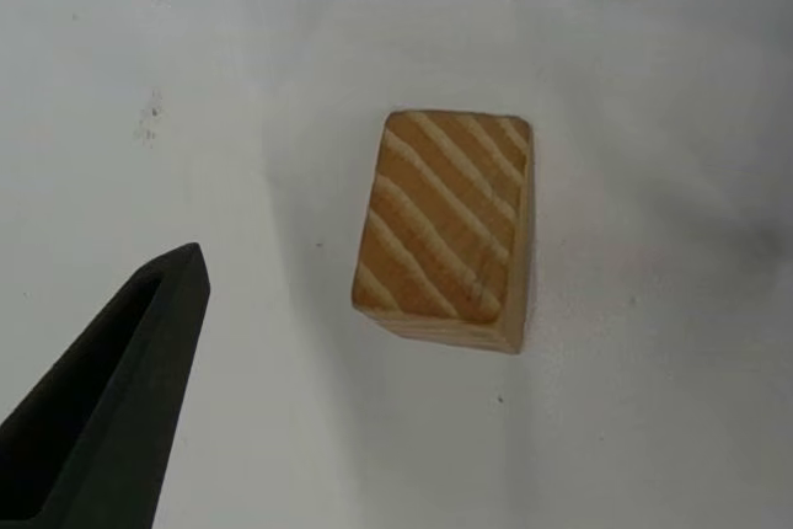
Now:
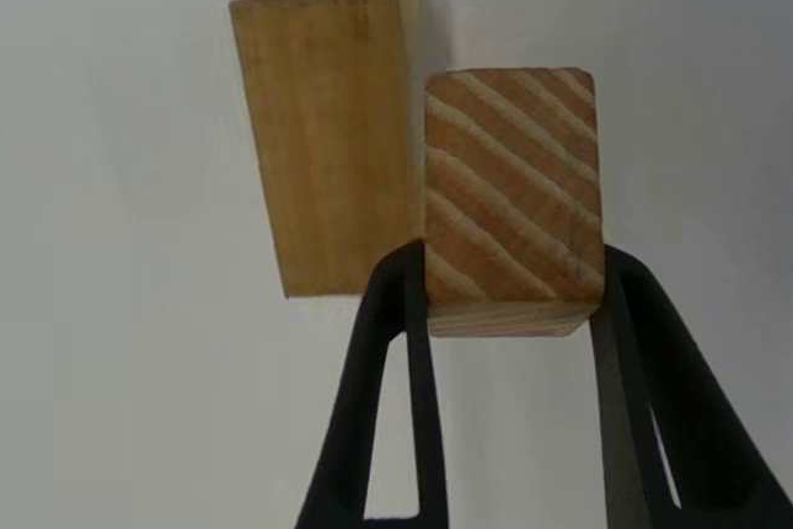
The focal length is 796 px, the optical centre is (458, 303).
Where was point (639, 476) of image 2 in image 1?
on the gripper
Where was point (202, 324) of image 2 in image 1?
out of view
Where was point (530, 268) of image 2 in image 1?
moved
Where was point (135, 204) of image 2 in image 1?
out of view
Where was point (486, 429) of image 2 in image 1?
out of view
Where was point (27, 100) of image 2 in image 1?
out of view
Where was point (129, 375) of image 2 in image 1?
out of view
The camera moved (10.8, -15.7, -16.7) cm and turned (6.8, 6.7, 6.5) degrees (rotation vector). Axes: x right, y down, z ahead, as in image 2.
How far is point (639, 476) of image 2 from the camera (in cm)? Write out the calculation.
Match in image 1: it moves with the camera, so can't triangulate
Estimated depth ≈ 8.4 cm
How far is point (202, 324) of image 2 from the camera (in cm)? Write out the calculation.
Match in image 1: out of view, so can't triangulate
Estimated depth ≈ 22.2 cm
